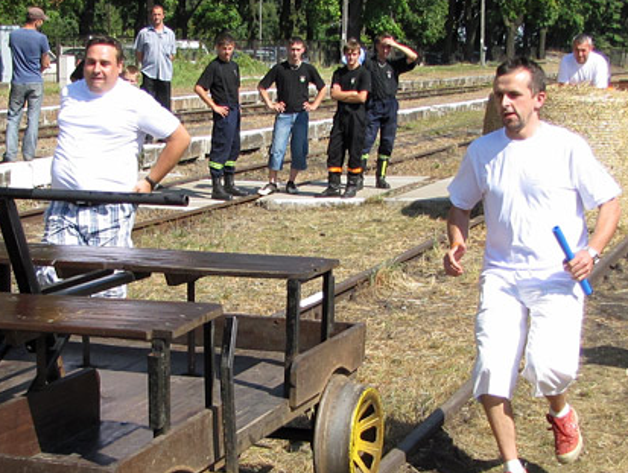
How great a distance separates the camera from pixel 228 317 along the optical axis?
4525 mm

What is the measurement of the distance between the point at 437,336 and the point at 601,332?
121 cm

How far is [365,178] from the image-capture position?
52.3 feet

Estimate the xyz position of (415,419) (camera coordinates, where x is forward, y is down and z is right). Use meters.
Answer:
(5.90, 0.96, 0.54)

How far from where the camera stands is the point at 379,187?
14766 millimetres

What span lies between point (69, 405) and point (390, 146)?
36.2ft

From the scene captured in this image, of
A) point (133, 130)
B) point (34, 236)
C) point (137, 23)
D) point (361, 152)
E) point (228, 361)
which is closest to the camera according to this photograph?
point (228, 361)

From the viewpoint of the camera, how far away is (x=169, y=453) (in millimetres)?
3446

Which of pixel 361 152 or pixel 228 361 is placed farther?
pixel 361 152

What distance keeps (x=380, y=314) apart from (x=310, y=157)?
11179 millimetres

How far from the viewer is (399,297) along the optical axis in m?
8.77

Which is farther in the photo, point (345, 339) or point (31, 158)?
point (31, 158)

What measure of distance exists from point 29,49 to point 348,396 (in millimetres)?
11369

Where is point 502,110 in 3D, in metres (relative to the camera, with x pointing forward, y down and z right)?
(4.71, -0.52, 0.78)

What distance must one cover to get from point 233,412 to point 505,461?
154cm

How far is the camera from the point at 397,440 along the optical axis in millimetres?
5601

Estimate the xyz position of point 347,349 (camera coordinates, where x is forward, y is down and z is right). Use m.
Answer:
(4.83, 0.48, 0.14)

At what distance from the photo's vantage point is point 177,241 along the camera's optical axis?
1113 cm

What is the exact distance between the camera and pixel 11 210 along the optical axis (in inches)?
156

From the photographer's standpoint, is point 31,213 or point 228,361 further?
point 31,213

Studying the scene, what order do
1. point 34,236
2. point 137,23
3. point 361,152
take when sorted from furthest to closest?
point 137,23
point 361,152
point 34,236

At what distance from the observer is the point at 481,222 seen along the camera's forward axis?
40.6 ft

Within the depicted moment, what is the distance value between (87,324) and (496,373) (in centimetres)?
196
